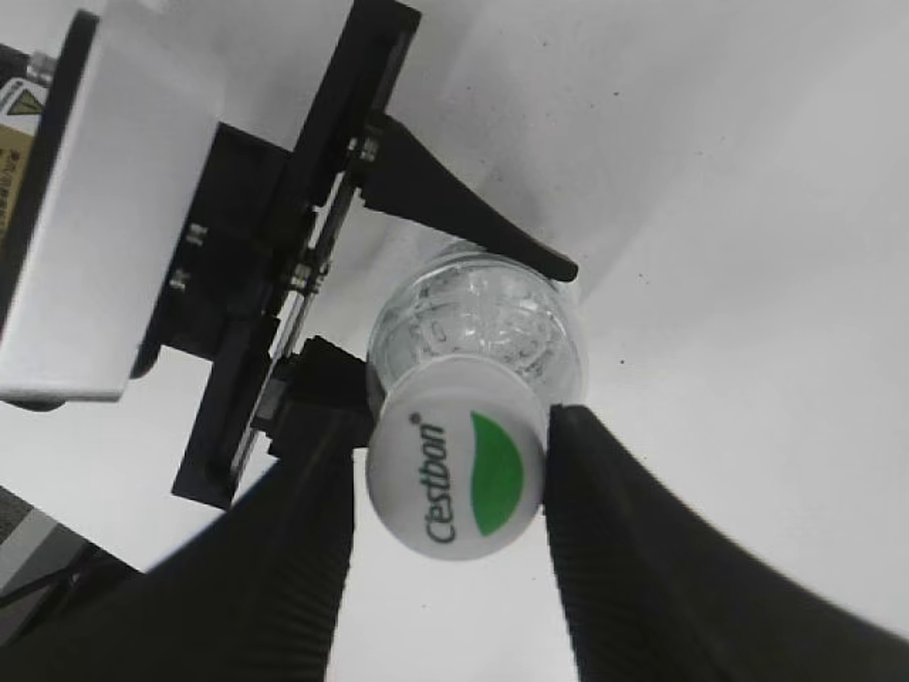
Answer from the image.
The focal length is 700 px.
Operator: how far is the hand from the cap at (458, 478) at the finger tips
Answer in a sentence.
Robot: The separation between the fingertips and the cap at (458, 478) measures 0.8 centimeters.
